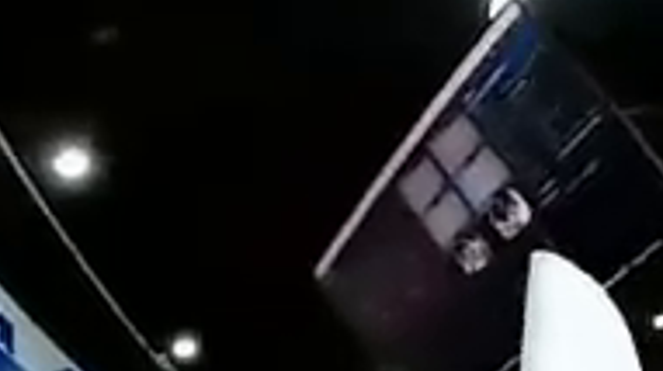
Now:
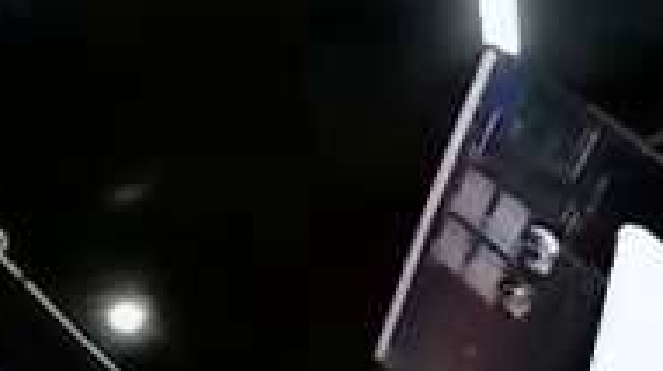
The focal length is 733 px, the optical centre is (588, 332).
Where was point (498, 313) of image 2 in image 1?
[448, 264]
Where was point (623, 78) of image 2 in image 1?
[615, 35]
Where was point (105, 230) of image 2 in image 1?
[73, 67]
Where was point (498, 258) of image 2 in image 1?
[463, 209]
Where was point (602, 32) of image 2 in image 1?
out of view
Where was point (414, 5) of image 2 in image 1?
out of view
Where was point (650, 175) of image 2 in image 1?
[641, 172]
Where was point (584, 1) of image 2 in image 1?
out of view
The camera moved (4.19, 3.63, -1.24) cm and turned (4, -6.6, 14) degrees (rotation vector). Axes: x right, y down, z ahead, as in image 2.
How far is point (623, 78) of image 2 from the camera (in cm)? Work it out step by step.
Match in image 1: (615, 35)
Lens distortion: too large to triangulate
Depth by eye ≈ 299.7 cm
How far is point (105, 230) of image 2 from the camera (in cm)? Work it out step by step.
Match in image 1: (73, 67)
Lens distortion: too large to triangulate
Depth by eye ≈ 222.5 cm
